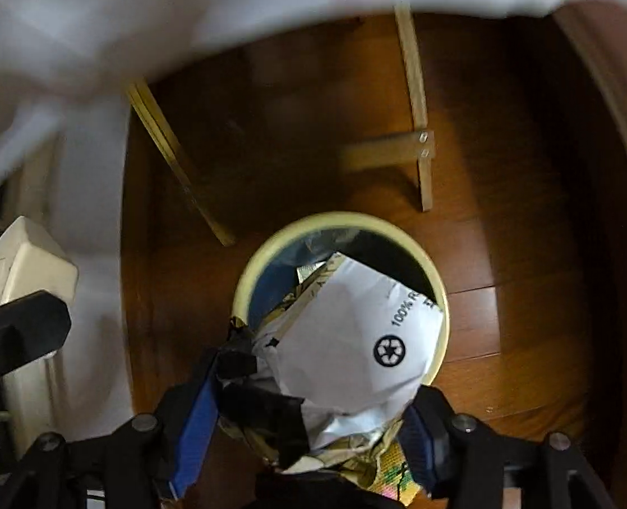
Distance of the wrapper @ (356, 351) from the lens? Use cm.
8.2 centimetres
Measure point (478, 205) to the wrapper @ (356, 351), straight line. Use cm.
58.1 centimetres
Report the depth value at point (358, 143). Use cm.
47.6 centimetres
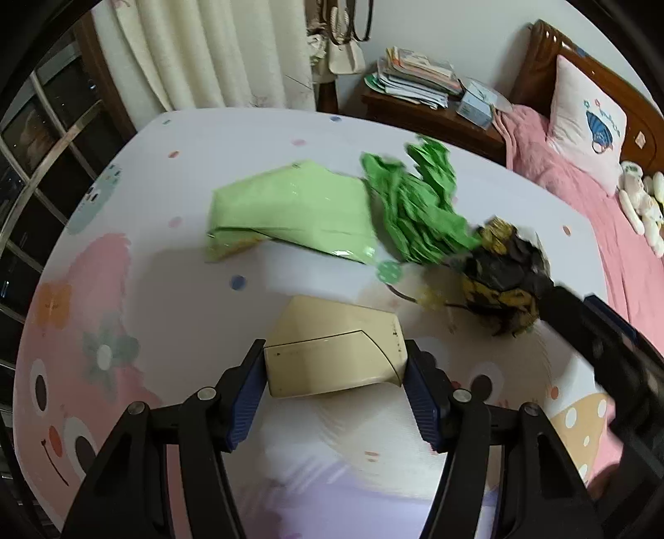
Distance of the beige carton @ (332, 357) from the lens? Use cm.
10.1 centimetres
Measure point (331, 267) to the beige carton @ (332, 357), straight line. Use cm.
7.6 centimetres
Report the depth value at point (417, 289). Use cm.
15.9 centimetres
